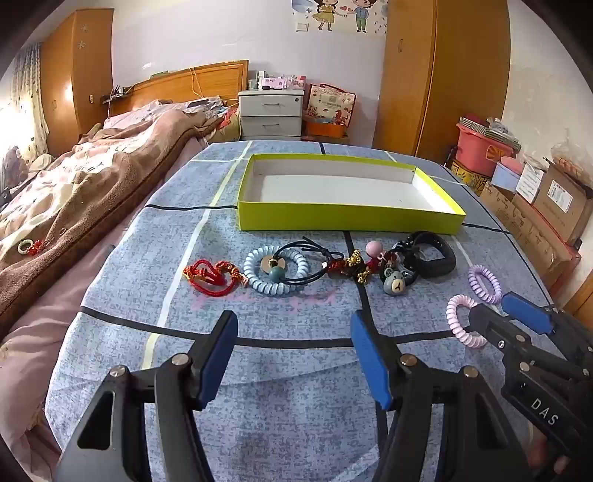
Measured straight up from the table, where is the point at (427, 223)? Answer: Its height is 1.5 cm.
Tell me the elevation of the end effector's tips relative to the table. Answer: I'd estimate 2.7 cm.
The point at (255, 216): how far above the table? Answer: It's 1.7 cm up.
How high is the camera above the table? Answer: It's 14.3 cm up.
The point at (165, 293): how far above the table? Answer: It's 0.0 cm up.
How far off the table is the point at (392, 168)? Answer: It's 2.3 cm up.
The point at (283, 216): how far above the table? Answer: Its height is 1.7 cm.
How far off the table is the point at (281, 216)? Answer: It's 1.7 cm up.
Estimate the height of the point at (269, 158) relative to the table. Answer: Its height is 2.2 cm.
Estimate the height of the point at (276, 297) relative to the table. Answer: It's 0.0 cm up.
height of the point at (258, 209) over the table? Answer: Its height is 2.5 cm.
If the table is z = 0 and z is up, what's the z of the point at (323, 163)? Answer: It's 1.8 cm up.
